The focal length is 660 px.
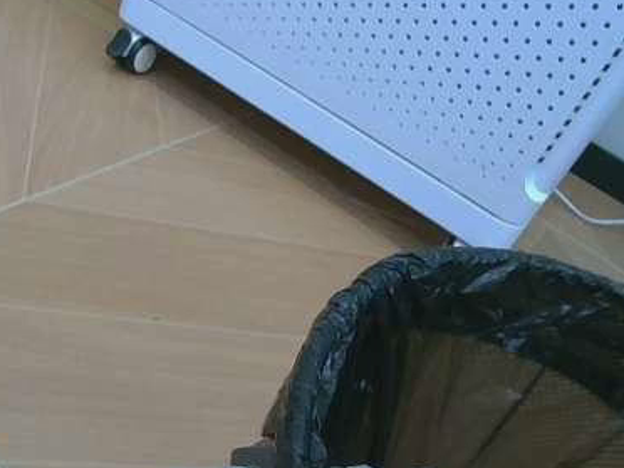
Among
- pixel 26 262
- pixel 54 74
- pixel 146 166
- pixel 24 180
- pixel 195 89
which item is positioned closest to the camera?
pixel 26 262

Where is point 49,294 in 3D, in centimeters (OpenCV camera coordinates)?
(-21.3, 4.8, 51.7)

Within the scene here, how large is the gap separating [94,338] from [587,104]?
0.474 meters

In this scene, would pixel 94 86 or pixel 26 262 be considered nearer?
pixel 26 262

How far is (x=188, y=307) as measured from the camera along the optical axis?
1.857 ft

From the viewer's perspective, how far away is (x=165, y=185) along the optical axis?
27.25 inches

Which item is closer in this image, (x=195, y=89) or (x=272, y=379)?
(x=272, y=379)

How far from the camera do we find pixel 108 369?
48.2 centimetres

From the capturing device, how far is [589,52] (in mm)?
604

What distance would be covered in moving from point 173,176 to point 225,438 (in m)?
0.328

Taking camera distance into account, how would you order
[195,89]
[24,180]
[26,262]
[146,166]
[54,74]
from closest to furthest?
[26,262]
[24,180]
[146,166]
[54,74]
[195,89]

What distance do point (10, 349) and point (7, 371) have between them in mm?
20

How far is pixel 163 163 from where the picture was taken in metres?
0.721

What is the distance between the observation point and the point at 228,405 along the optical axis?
19.71 inches

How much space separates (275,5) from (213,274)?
30.9 centimetres

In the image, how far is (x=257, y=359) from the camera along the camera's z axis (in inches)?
21.60

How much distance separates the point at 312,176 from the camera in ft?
2.679

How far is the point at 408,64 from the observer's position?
0.683m

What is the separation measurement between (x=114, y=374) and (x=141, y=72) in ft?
1.634

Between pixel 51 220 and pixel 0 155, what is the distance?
10.3 cm

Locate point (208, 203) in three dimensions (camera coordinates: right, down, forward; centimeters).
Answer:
(-10.9, -3.1, 69.6)

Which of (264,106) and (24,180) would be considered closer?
(24,180)

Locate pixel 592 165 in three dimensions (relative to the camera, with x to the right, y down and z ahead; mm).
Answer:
(456, -109, 1135)
